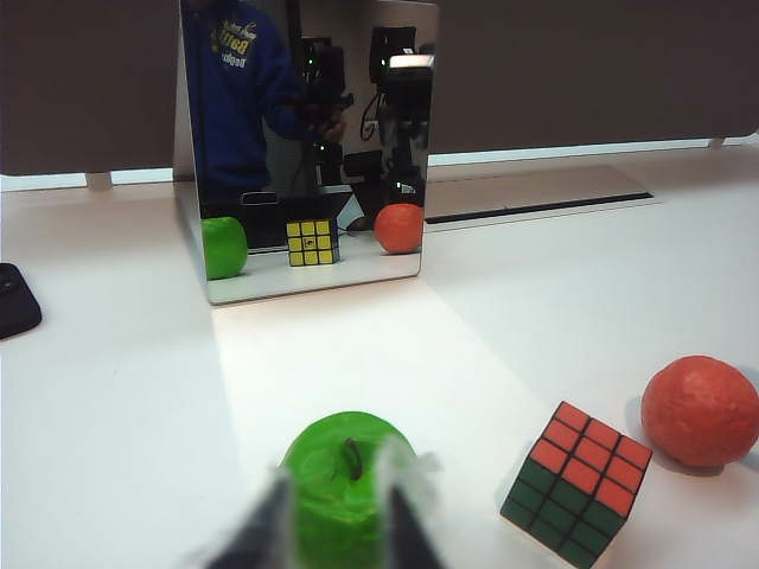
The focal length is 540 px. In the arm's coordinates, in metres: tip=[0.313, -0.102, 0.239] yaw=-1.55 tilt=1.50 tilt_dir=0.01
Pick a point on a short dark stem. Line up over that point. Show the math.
Short dark stem: pixel (351, 445)
Spot straight below the gripper: below the picture
Gap right in the picture ≈ 0.002 m
Gap up in the picture ≈ 0.120 m
Picture right, in the arm's axes = (cos(yaw), sin(yaw)) = (cos(-1.55), sin(-1.55)) = (0.021, -1.000)
Picture up, in the arm's axes = (-sin(yaw), cos(yaw)) = (1.000, 0.021)
Move = gap right · picture right + gap up · picture up = 0.002 · (0.021, -1.000) + 0.120 · (1.000, 0.021) = (0.120, 0.001) m
Goal = tip + move = (0.313, -0.102) + (0.120, 0.001) = (0.433, -0.101) m
Length of the move = √(0.120² + 0.001²) = 0.120 m
Already lined up (within 0.02 m)? 0.120 ≥ 0.02, so no
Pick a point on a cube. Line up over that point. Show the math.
Cube: pixel (575, 488)
Spot straight below the gripper: below the picture
Gap right in the picture ≈ 0.124 m
Gap up in the picture ≈ 0.125 m
Picture right, in the arm's axes = (cos(yaw), sin(yaw)) = (cos(-1.55), sin(-1.55)) = (0.021, -1.000)
Picture up, in the arm's axes = (-sin(yaw), cos(yaw)) = (1.000, 0.021)
Move = gap right · picture right + gap up · picture up = 0.124 · (0.021, -1.000) + 0.125 · (1.000, 0.021) = (0.128, -0.121) m
Goal = tip + move = (0.313, -0.102) + (0.128, -0.121) = (0.441, -0.223) m
Length of the move = √(0.128² + (-0.121)²) = 0.176 m
Already lined up (within 0.02 m)? 0.176 ≥ 0.02, so no
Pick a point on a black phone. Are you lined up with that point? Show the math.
Black phone: pixel (19, 308)
Spot straight below the gripper: below the picture
Gap right in the picture ≈ -0.246 m
Gap up in the picture ≈ 0.261 m
Picture right, in the arm's axes = (cos(yaw), sin(yaw)) = (cos(-1.55), sin(-1.55)) = (0.021, -1.000)
Picture up, in the arm's axes = (-sin(yaw), cos(yaw)) = (1.000, 0.021)
Move = gap right · picture right + gap up · picture up = -0.246 · (0.021, -1.000) + 0.261 · (1.000, 0.021) = (0.256, 0.251) m
Goal = tip + move = (0.313, -0.102) + (0.256, 0.251) = (0.569, 0.149) m
Length of the move = √(0.256² + 0.251²) = 0.359 m
Lined up (within 0.02 m)? 0.359 ≥ 0.02, so no
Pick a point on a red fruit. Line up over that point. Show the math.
Red fruit: pixel (700, 411)
Spot straight below the gripper: below the picture
Gap right in the picture ≈ 0.225 m
Gap up in the picture ≈ 0.192 m
Picture right, in the arm's axes = (cos(yaw), sin(yaw)) = (cos(-1.55), sin(-1.55)) = (0.021, -1.000)
Picture up, in the arm's axes = (-sin(yaw), cos(yaw)) = (1.000, 0.021)
Move = gap right · picture right + gap up · picture up = 0.225 · (0.021, -1.000) + 0.192 · (1.000, 0.021) = (0.197, -0.221) m
Goal = tip + move = (0.313, -0.102) + (0.197, -0.221) = (0.510, -0.323) m
Length of the move = √(0.197² + (-0.221)²) = 0.296 m
Already lined up (within 0.02 m)? 0.296 ≥ 0.02, so no
